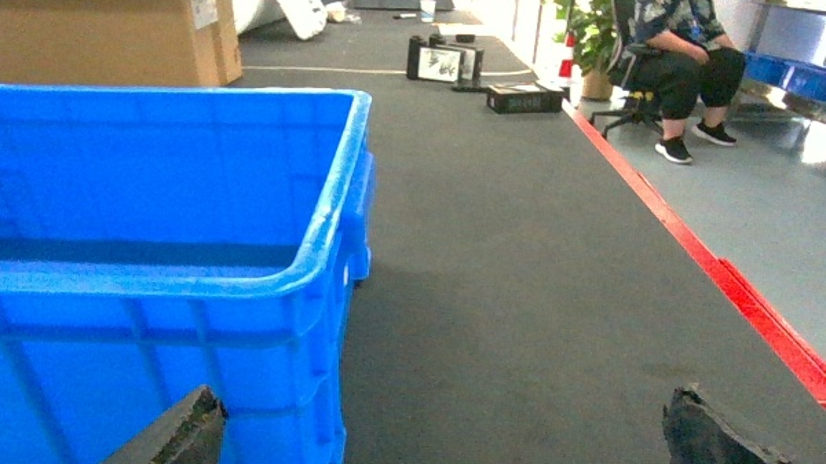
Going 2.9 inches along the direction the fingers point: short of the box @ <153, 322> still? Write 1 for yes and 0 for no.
1
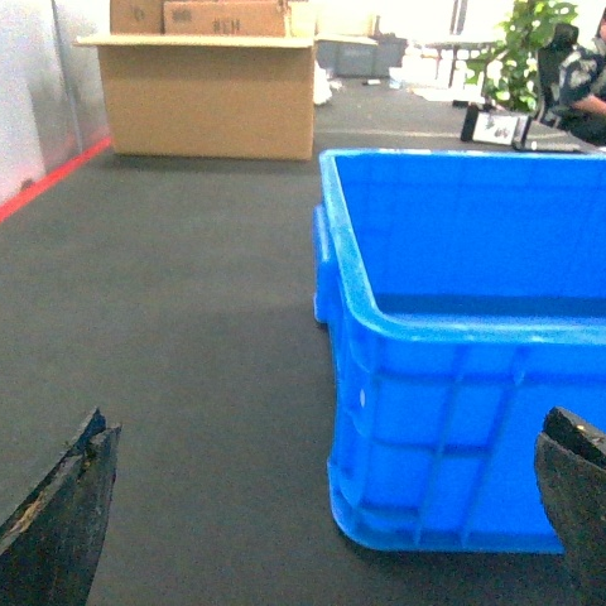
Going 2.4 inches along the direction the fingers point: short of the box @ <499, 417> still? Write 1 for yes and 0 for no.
1
